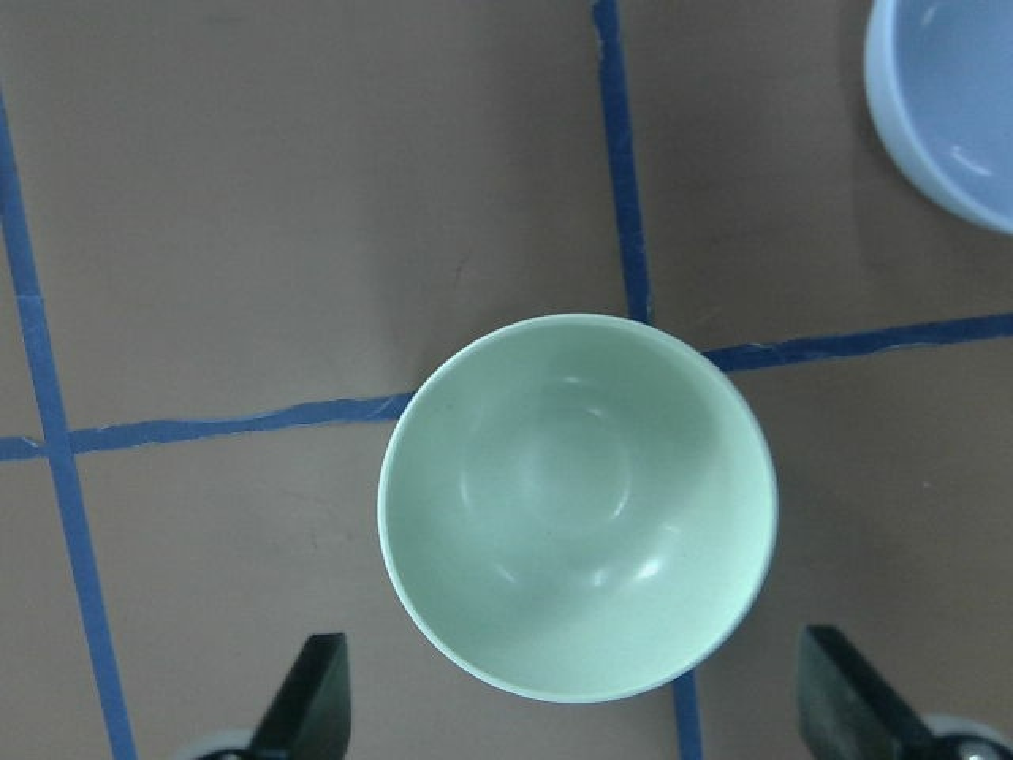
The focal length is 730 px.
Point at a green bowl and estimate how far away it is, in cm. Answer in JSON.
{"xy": [578, 490], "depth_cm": 29.6}
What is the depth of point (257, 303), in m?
0.290
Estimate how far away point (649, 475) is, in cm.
29.4
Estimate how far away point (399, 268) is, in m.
0.290
